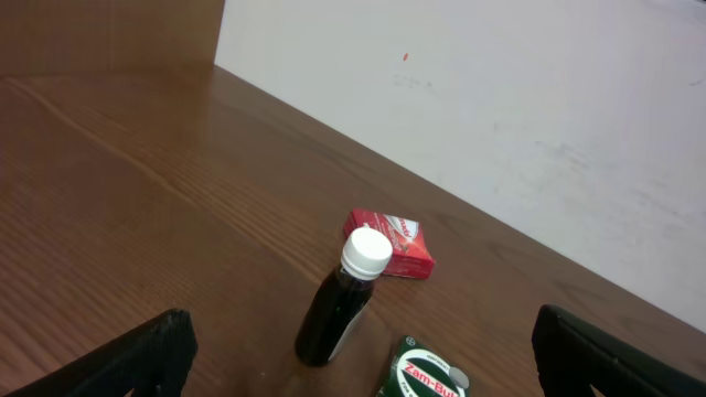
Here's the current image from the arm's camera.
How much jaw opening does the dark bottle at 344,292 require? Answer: 3.1 cm
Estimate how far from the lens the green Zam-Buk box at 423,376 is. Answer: 26.3 cm
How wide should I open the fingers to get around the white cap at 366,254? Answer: 2.9 cm
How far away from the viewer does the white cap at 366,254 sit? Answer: 21.7 cm
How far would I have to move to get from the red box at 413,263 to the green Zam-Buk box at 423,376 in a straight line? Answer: 13.0 cm
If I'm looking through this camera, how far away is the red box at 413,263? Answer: 37.6 cm
